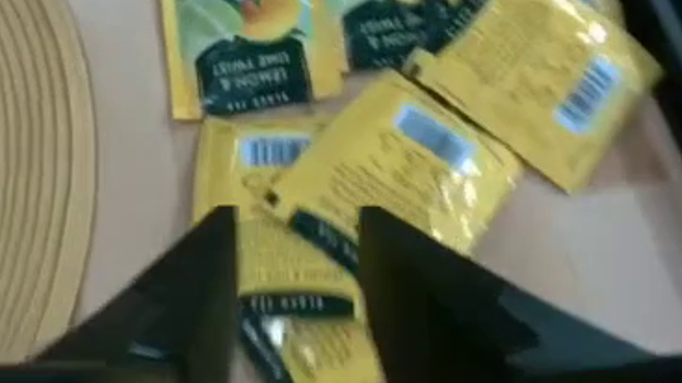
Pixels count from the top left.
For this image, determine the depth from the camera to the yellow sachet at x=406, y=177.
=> About 21.5 cm
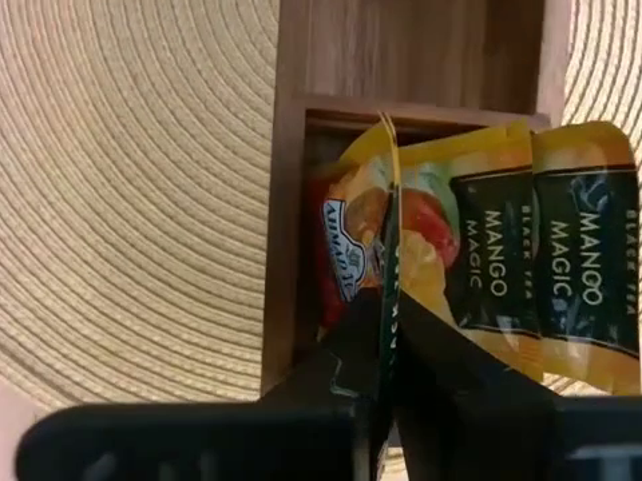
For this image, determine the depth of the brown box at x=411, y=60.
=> About 15.7 cm
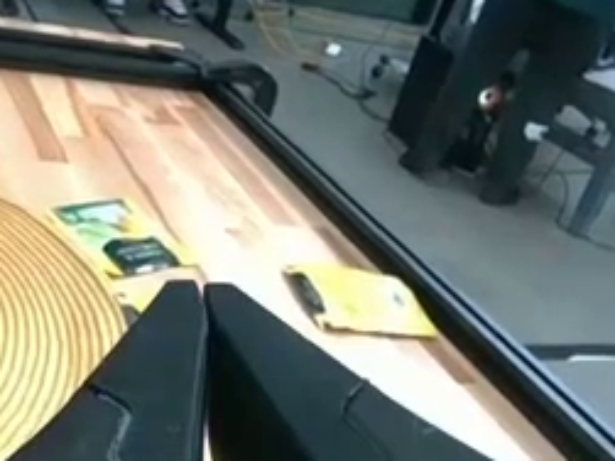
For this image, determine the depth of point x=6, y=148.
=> About 54.5 cm
